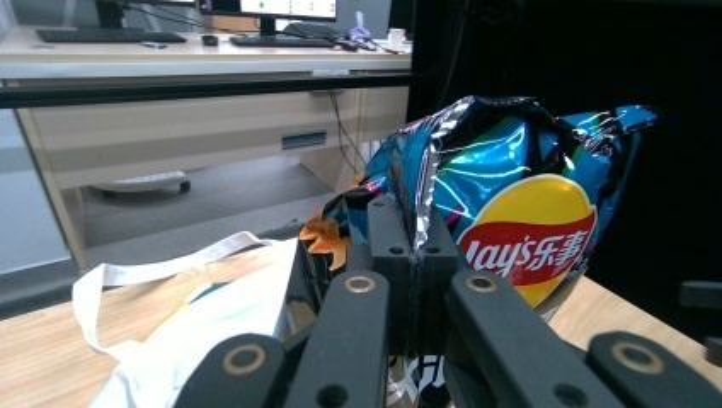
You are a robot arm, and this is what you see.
If I'm looking through this camera, how far away is the spot at <184, 264> (millimeters)?
502 mm

What's the z-distance of the wooden table near <33, 339> from the camera (millimeters)?
388 mm

Say the depth of the crisp bag near <511, 211>. Answer in millimeters.
125 mm

closer one? the spot at <331, 141> / the desk near <205, 51>
the desk near <205, 51>

Is the spot at <227, 116> nearer to the camera than the spot at <84, 317>, or the other way round?
the spot at <84, 317>

Guess how far the spot at <154, 113> is from the lens. Answer in millimeters.
1229 mm

What is the direct line distance between the crisp bag near <511, 211> and the desk near <205, 51> (millimeters)?
1278 mm

please estimate depth for the spot at <559, 67>
Answer in millimeters.
1232 mm

